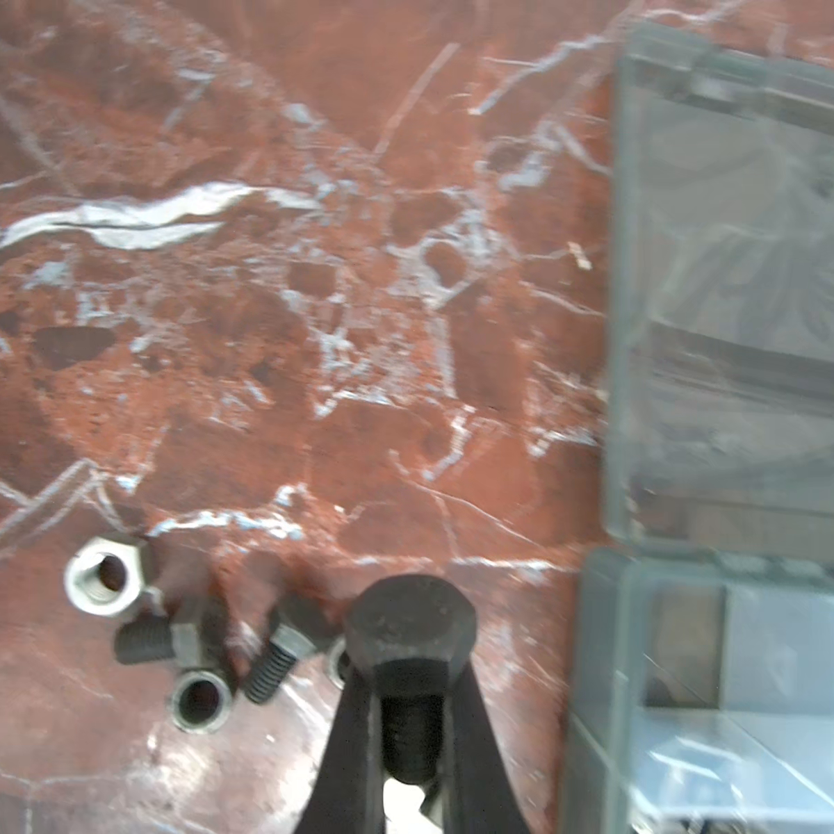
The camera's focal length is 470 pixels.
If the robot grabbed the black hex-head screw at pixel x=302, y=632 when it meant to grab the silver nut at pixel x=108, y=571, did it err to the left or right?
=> right
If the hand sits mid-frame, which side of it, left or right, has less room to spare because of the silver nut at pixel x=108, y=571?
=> left
